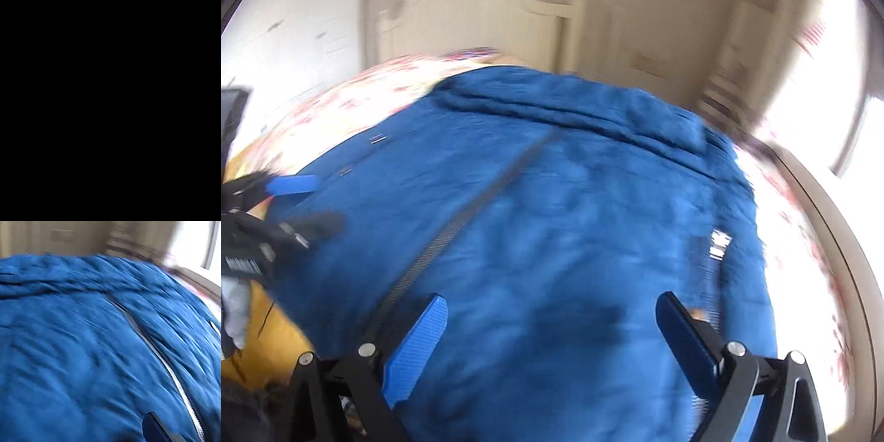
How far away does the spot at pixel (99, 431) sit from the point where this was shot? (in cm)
12.1 centimetres
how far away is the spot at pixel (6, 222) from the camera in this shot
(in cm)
89.2 centimetres
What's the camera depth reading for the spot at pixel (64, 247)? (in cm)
119.6 centimetres
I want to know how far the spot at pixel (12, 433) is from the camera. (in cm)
10.2 centimetres
